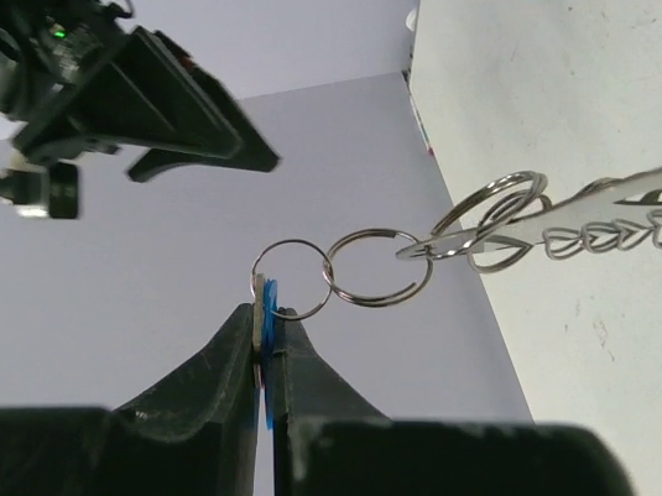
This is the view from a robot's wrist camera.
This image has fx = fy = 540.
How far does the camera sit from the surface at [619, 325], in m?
Maybe 0.423 meters.
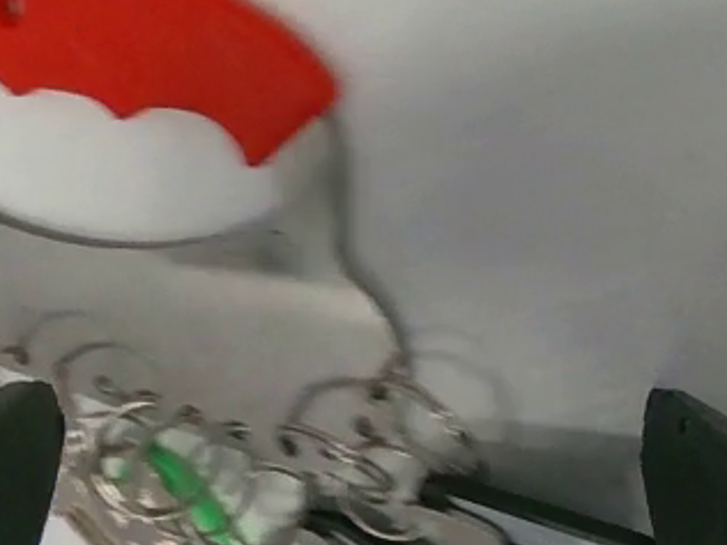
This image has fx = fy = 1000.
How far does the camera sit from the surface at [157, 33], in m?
Maybe 0.156 meters.
